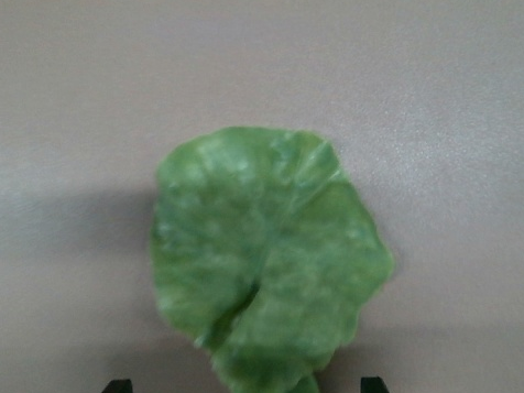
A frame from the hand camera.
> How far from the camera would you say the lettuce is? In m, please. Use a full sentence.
The image puts the lettuce at a depth of 0.186 m.
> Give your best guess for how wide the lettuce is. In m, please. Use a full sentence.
The breadth of the lettuce is about 0.098 m.
